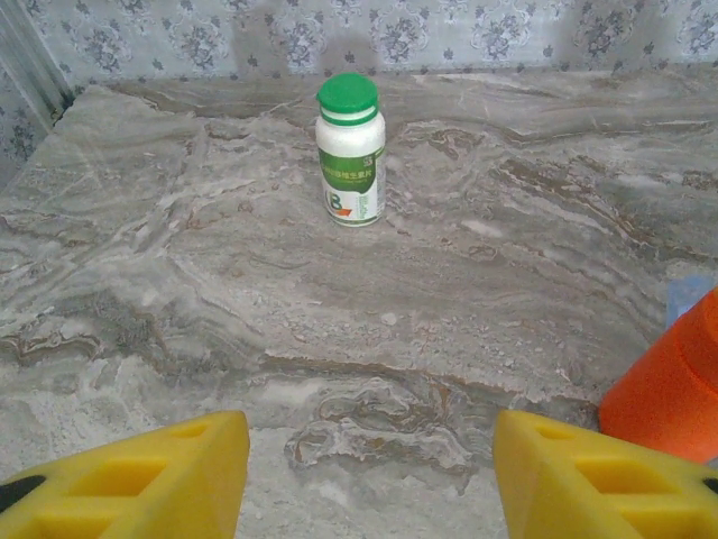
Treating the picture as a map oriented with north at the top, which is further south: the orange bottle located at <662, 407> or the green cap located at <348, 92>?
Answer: The orange bottle.
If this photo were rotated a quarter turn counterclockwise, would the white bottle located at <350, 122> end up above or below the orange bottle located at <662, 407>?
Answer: Below.
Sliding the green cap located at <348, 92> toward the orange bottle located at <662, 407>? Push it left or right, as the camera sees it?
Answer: Right.
